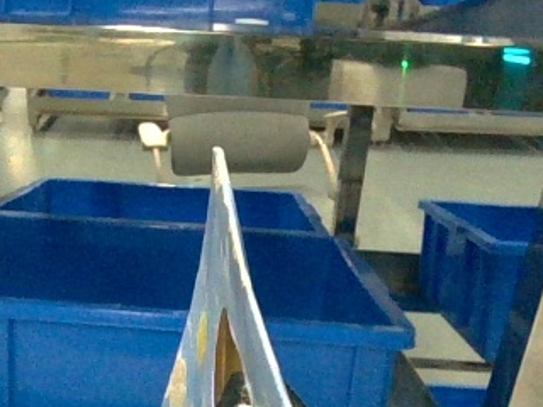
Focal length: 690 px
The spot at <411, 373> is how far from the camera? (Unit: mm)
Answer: ~771 mm
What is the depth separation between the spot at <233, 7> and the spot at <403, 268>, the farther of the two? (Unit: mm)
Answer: ~580 mm
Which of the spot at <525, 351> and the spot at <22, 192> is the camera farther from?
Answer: the spot at <22, 192>
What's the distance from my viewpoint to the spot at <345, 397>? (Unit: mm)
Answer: ~576 mm
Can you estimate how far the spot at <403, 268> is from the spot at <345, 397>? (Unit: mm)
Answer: ~699 mm
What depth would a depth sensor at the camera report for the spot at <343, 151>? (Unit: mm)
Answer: ~1106 mm
